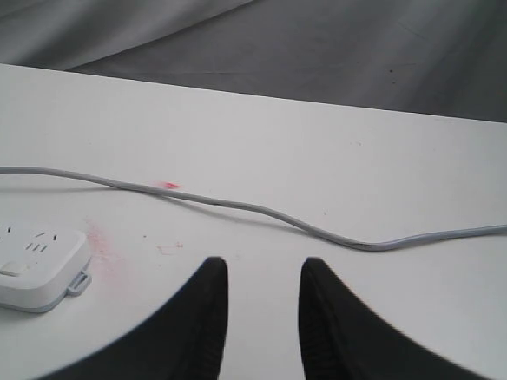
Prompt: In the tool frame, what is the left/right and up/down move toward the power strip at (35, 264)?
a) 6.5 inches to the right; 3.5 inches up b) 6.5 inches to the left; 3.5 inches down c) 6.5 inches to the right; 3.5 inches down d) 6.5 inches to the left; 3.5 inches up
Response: b

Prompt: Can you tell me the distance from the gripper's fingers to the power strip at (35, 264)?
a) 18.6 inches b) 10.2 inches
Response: b

